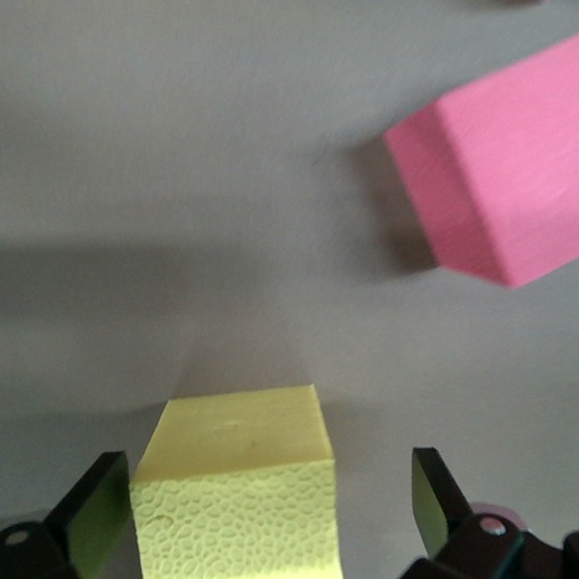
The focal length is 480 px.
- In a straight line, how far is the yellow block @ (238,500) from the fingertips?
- From the end effector fingertips to the yellow block @ (238,500) it is 1.2 inches.
